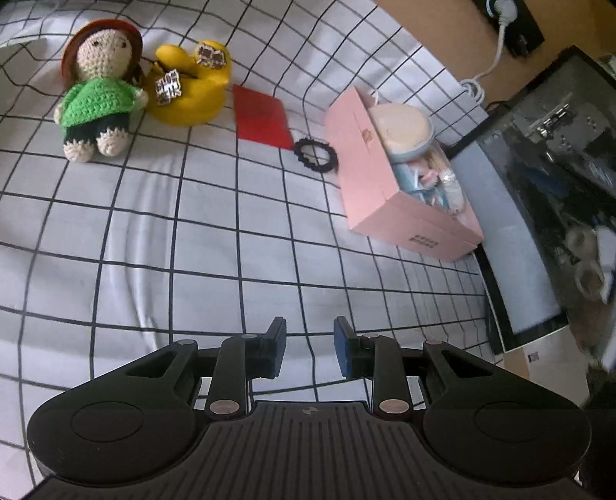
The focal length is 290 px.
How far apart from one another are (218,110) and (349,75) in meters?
0.222

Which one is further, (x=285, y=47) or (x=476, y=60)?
(x=476, y=60)

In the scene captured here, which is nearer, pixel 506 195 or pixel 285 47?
pixel 285 47

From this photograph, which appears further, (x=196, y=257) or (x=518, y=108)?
(x=518, y=108)

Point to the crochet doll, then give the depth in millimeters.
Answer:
[98,92], 138 millimeters

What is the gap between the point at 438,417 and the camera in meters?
0.052

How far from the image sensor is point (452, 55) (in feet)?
1.107

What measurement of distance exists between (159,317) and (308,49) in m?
0.357

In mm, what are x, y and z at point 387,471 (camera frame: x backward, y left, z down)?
(-40, -14, 40)

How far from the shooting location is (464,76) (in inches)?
14.54

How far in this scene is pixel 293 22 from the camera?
0.275 metres

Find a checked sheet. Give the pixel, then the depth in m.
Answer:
(193, 231), 0.185 m

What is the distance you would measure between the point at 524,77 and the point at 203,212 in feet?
1.980

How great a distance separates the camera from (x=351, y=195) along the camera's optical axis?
0.286 meters

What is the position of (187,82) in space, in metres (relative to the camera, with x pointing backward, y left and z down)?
(-0.196, 0.101, -0.143)

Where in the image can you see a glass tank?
(558,173)

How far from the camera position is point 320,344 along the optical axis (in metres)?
0.200

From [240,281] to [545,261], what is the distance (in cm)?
39.4

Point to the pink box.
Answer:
[385, 192]

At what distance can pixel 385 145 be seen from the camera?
0.958ft

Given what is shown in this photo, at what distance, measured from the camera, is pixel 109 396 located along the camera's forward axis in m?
0.053
